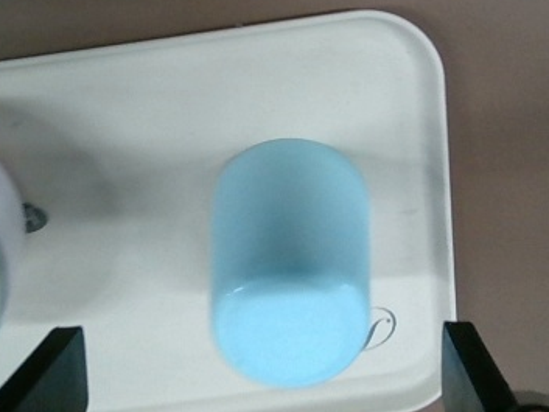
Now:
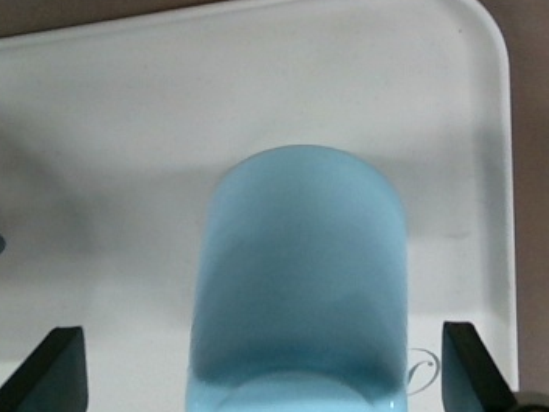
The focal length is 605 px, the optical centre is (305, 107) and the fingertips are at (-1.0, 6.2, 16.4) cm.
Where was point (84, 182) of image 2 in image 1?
[118, 166]
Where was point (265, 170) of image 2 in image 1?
[263, 156]
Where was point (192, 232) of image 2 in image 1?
[202, 208]
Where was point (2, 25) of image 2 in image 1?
[59, 43]
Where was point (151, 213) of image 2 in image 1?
[171, 192]
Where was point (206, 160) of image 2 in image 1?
[215, 150]
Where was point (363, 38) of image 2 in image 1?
[337, 57]
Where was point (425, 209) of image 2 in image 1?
[384, 189]
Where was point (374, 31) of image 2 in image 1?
[345, 52]
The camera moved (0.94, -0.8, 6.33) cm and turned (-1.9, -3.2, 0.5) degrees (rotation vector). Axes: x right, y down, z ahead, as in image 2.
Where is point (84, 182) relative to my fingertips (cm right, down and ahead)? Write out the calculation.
Match in image 1: (118, 166)
Lens distortion: small
With the camera's turn undone = (118, 166) rotated by (1.9, 3.2, -0.5) degrees = (155, 147)
Shift in x = 155 - 84 = 71 px
Pixels from centre = 155 - 305 = -150 px
Depth = (focal length × move right - pixels from centre × move ahead) / shift = (605 × 0.94 - (-150) × 6.33) / 71 = (568.7 - (-949.5)) / 71 = 1518.2 / 71 = 21.4 cm
Right of the camera = (x - centre x) × depth / focal length = (84 - 305) × 21.4 / 605 = -7.8 cm
Down from the camera = (y - centre y) × depth / focal length = (182 - 107) × 21.4 / 605 = 2.7 cm
Offset = (right, down, depth) - fingertips = (-7.8, 2.7, 21.4) - (-1.0, 6.2, 16.4) = (-6.8, -3.5, 5.0) cm
Between the fingers? no
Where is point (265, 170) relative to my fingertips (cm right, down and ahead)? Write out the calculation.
Match in image 1: (263, 156)
Lens distortion: small
With the camera's turn undone = (263, 156) rotated by (1.9, 3.2, -0.5) degrees = (297, 136)
Shift in y = 136 - 170 = -34 px
Pixels from centre = 136 - 107 = 29 px
Depth = (focal length × move down - pixels from centre × move ahead) / shift = (605 × (-0.8) - 29 × 6.33) / (-34) = (-484 - 183.57) / (-34) = -667.57 / (-34) = 19.6 cm
Right of the camera = (x - centre x) × depth / focal length = (265 - 305) × 19.6 / 605 = -1.3 cm
Down from the camera = (y - centre y) × depth / focal length = (170 - 107) × 19.6 / 605 = 2.0 cm
Offset = (right, down, depth) - fingertips = (-1.3, 2.0, 19.6) - (-1.0, 6.2, 16.4) = (-0.3, -4.2, 3.2) cm
Between the fingers? no
